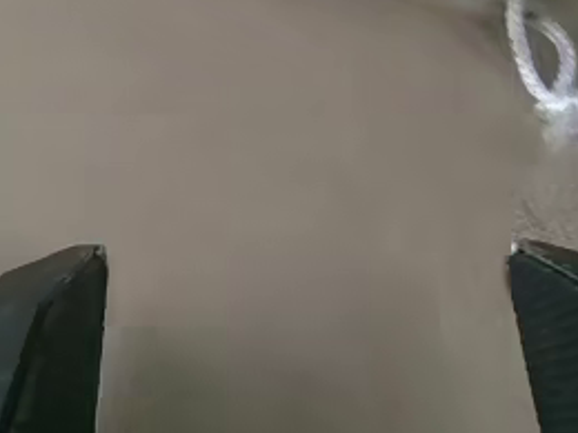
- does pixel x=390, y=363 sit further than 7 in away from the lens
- No.
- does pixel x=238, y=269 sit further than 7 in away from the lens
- No.
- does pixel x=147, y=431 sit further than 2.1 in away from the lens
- Yes.
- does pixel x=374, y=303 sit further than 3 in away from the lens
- Yes.
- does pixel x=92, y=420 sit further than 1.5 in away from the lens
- Yes.
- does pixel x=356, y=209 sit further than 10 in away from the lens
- No.
